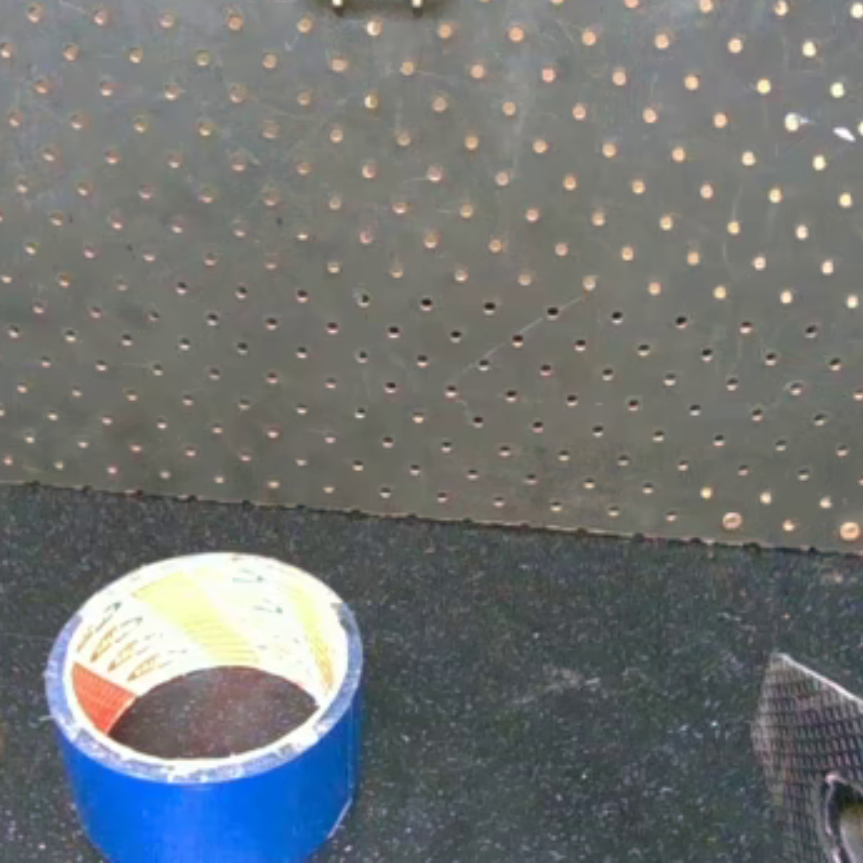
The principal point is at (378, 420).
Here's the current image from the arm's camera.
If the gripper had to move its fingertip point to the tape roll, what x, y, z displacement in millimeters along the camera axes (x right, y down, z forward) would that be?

-56, 34, 177

